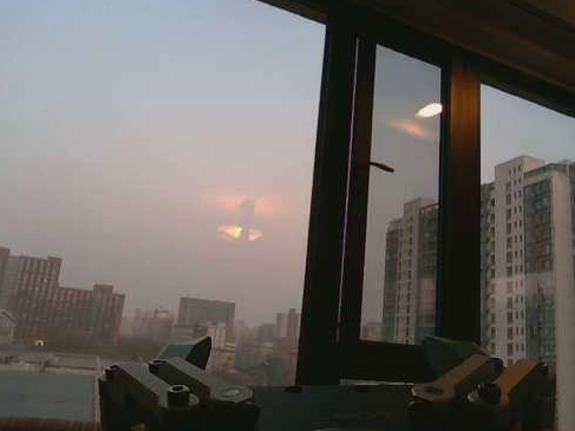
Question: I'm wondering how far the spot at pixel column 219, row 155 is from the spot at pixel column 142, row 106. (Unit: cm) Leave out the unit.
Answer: 22.0

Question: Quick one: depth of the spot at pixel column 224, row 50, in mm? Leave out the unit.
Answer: 1294

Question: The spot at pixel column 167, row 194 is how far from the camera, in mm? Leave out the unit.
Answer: 1167

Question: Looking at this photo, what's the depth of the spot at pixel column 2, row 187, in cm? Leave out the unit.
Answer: 102.4

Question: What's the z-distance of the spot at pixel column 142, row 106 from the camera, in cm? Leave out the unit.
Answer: 117.6

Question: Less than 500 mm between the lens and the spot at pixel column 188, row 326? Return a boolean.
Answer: False

